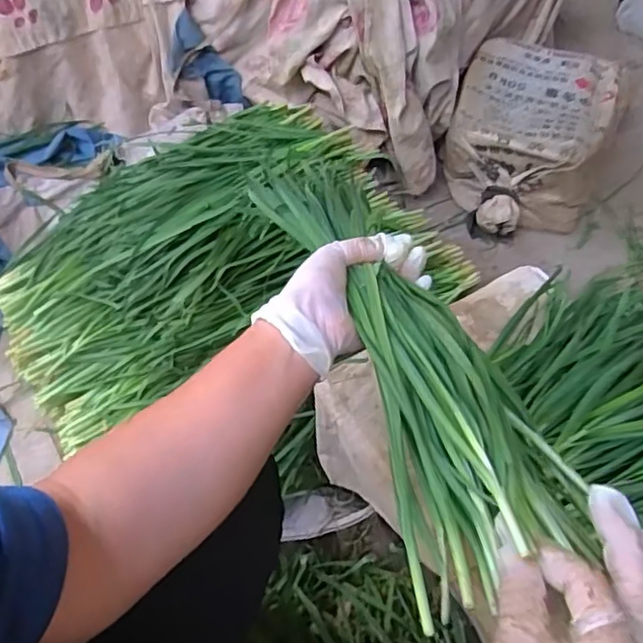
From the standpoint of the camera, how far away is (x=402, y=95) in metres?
1.10

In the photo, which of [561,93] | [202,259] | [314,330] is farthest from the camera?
[561,93]

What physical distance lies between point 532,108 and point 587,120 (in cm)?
10.8

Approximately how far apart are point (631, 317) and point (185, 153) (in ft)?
2.41

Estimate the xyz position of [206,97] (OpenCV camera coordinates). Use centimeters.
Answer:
(-24.3, -47.4, 130.1)

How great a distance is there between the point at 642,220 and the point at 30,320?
1192 millimetres

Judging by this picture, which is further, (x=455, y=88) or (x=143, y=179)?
(x=455, y=88)

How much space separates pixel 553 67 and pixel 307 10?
565 millimetres

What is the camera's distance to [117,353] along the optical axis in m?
0.83

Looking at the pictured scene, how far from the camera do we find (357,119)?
1.13 meters

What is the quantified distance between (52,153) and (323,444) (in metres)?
0.85

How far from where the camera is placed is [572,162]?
110.8cm

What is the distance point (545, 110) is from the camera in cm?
123.1

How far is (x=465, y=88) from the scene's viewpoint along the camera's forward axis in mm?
1242

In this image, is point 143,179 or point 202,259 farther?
point 143,179

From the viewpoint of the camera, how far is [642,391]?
0.60 metres

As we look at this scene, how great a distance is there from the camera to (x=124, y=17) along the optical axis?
1188 millimetres

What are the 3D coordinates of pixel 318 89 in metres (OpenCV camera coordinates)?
(-0.005, -0.426, 1.133)

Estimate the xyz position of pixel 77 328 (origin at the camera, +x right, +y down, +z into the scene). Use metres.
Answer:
(-0.338, 0.009, 0.851)

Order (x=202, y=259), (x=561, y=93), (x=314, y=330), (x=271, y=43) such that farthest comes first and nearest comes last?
(x=561, y=93)
(x=271, y=43)
(x=202, y=259)
(x=314, y=330)

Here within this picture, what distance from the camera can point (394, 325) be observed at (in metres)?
0.41

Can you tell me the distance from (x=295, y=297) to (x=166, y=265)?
494mm

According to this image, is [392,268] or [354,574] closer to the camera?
[392,268]
